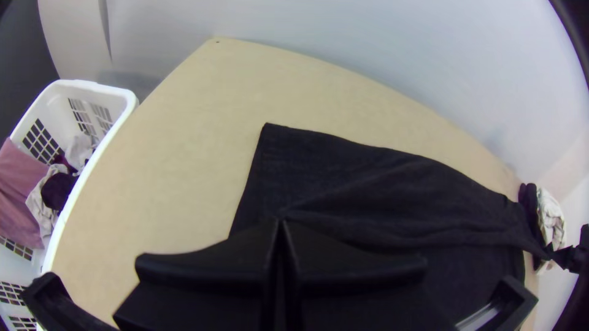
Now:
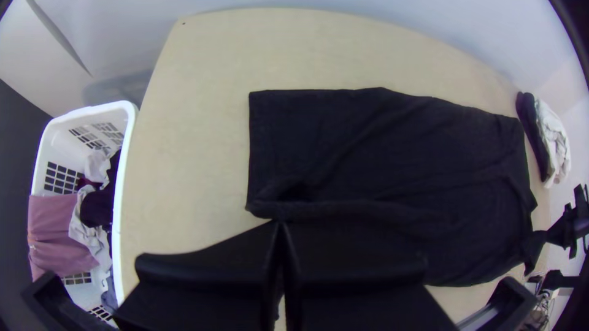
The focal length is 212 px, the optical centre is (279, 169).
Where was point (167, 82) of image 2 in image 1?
[178, 88]
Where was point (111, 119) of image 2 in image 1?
[110, 106]
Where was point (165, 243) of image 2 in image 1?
[107, 259]
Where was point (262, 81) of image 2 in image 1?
[278, 119]
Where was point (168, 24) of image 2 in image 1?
[201, 39]
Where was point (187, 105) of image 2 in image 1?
[190, 117]
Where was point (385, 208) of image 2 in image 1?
hidden
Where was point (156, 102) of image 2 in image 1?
[159, 103]
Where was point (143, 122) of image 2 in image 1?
[137, 118]
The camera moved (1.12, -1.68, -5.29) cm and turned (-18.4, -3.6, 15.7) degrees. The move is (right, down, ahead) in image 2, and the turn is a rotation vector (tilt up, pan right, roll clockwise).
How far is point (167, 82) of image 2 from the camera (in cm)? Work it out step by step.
Same point in image 1: (178, 88)
Lens distortion: too large to triangulate
Depth ≈ 29.4 cm
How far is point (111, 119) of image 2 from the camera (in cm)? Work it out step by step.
Same point in image 1: (110, 106)
Lens distortion: too large to triangulate
Depth ≈ 31.5 cm
